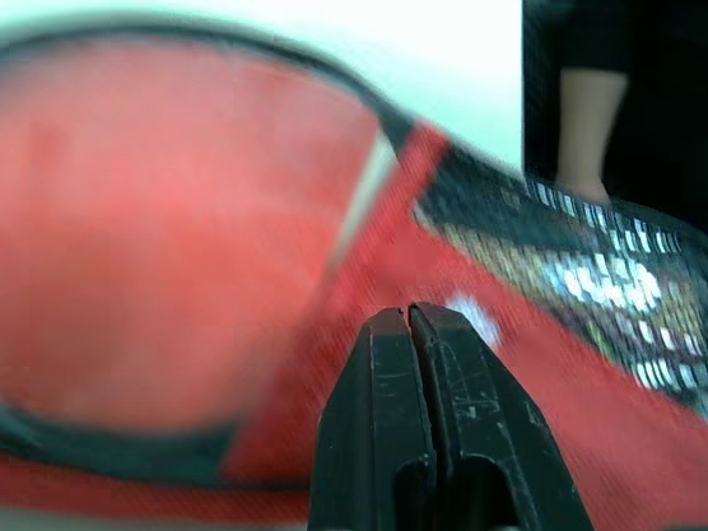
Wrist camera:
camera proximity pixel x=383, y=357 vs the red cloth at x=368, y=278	pixel x=383, y=357
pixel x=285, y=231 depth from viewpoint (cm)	12.4
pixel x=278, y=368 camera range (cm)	10.7
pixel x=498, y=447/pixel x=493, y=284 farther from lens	pixel x=493, y=284
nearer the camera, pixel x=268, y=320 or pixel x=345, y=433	pixel x=345, y=433
